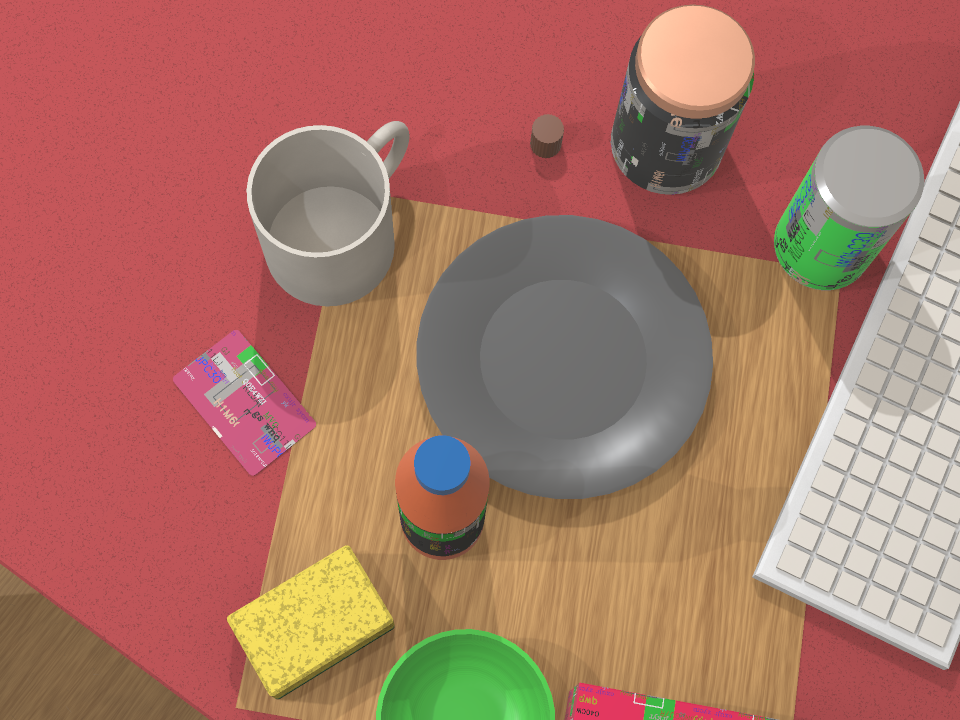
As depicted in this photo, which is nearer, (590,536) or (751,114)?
(590,536)

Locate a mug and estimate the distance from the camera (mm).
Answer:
(326,210), 986 mm

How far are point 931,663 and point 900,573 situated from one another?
0.06 m

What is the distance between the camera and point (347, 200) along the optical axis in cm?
98.8

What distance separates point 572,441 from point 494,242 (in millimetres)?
143

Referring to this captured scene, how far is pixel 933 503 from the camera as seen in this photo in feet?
3.04

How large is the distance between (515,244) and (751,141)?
0.18 m

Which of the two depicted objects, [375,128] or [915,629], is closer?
[915,629]

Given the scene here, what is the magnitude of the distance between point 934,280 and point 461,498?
0.38 m

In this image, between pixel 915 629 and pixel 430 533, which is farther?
pixel 915 629

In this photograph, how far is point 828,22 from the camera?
1.04 m

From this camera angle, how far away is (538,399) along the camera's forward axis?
95.1 centimetres

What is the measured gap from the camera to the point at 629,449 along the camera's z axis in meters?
0.94

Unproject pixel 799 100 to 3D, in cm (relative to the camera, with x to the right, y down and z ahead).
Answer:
(22.4, -18.2, 102.3)

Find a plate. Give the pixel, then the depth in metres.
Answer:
(565, 356), 0.960 metres

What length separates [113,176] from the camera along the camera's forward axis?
994mm

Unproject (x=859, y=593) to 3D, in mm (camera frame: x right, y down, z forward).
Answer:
(236, 145, 907)

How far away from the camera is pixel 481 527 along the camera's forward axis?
35.30 inches

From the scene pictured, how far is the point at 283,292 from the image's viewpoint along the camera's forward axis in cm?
97.3
